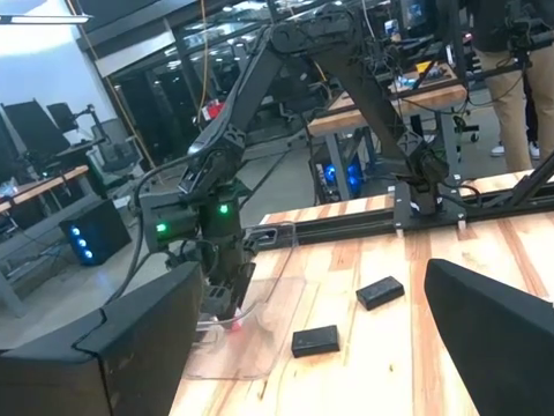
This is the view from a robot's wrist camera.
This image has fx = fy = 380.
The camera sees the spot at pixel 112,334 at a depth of 6.4 cm.
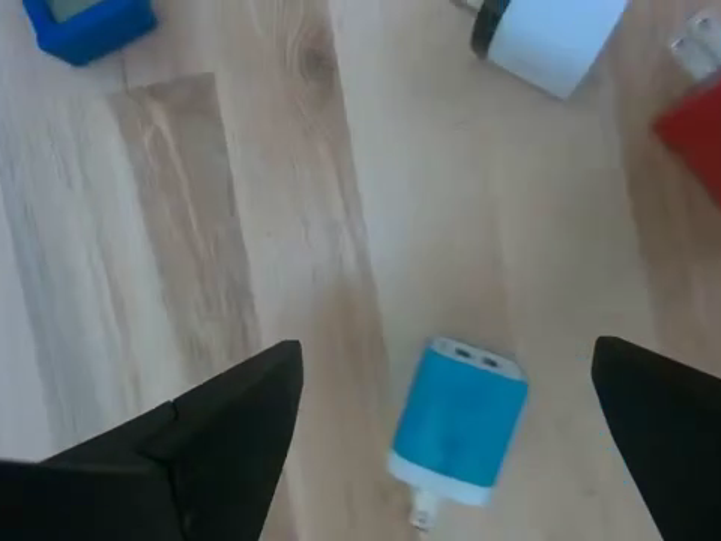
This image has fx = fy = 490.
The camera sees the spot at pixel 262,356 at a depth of 9.6 cm.
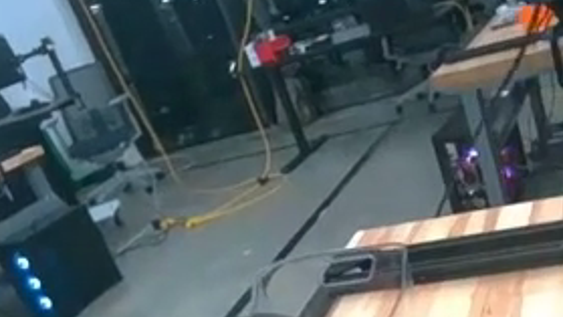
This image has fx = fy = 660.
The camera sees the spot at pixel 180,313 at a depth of 332.8 cm.
